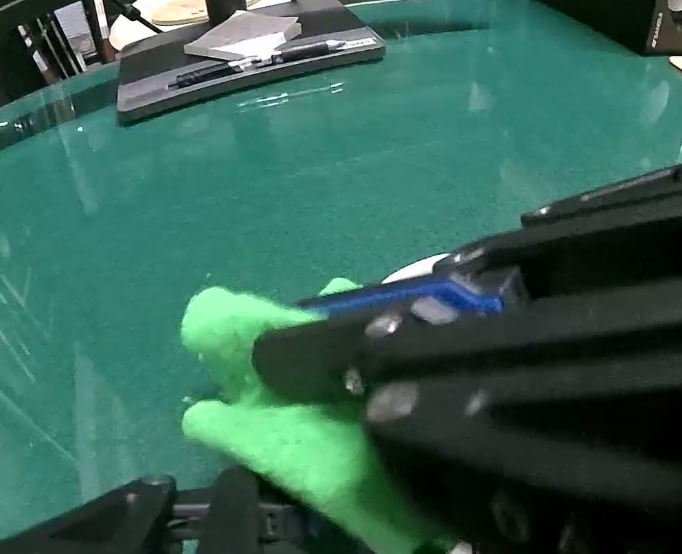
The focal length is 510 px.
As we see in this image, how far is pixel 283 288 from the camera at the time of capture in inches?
9.02

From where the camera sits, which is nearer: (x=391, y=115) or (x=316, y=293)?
(x=316, y=293)

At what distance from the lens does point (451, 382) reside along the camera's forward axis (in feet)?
0.226

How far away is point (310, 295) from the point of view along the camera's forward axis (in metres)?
0.225

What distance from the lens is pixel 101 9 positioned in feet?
7.760

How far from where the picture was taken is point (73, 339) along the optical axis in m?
0.219

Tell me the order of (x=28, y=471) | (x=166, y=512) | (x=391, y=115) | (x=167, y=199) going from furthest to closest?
(x=391, y=115), (x=167, y=199), (x=28, y=471), (x=166, y=512)

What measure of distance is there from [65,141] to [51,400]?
24.5cm

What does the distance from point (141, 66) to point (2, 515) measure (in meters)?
0.372

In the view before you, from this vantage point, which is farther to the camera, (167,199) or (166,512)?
(167,199)

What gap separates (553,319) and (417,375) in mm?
23

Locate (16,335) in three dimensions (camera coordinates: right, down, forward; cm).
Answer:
(-16.8, 2.6, 22.4)

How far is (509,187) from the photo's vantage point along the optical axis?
26.7cm

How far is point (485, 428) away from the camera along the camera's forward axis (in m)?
0.060

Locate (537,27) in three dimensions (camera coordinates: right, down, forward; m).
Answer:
(0.193, -0.257, 0.445)

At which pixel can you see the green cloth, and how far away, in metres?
[293, 445], 0.104 metres

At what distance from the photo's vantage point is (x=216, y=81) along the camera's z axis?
1.182 ft

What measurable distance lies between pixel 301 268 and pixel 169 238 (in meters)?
0.078
